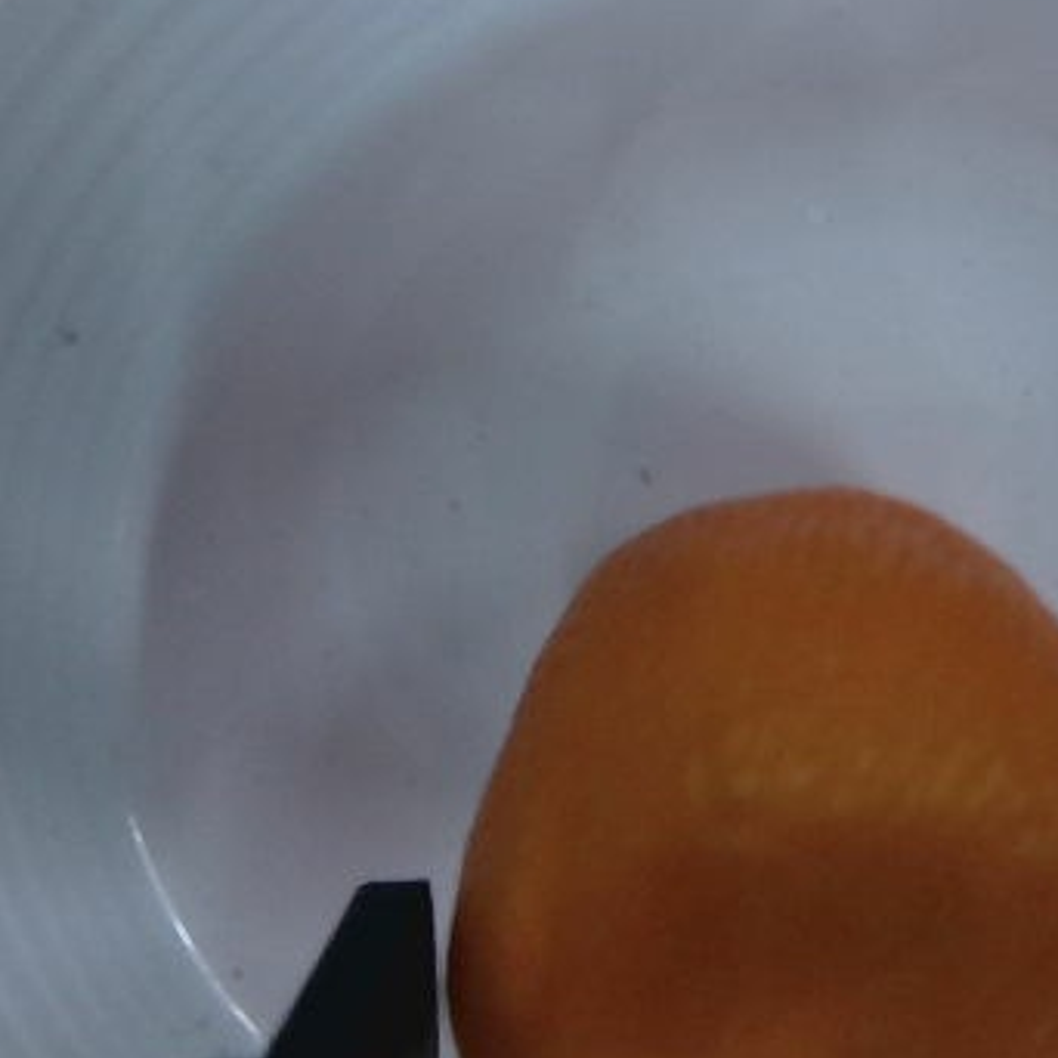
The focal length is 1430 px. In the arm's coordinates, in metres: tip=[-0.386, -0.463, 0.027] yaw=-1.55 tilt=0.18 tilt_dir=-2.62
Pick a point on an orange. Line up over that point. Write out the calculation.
Orange: pixel (824, 858)
Where the gripper would land: (853, 894)
Gap right in the image ≈ -0.008 m
Gap up in the image ≈ 0.032 m
Image right, in the arm's axes = (cos(yaw), sin(yaw)) = (cos(-1.55), sin(-1.55)) = (0.021, -1.000)
Image up, in the arm's axes = (-sin(yaw), cos(yaw)) = (1.000, 0.021)
Move = gap right × image right + gap up × image up = -0.008 × (0.021, -1.000) + 0.032 × (1.000, 0.021) = (0.032, 0.009) m
Target = tip + move = (-0.386, -0.463) + (0.032, 0.009) = (-0.354, -0.454) m
Distance to move = √(0.032² + 0.009²) = 0.033 m
Already lined up (within 0.02 m)? 0.033 ≥ 0.02, so no
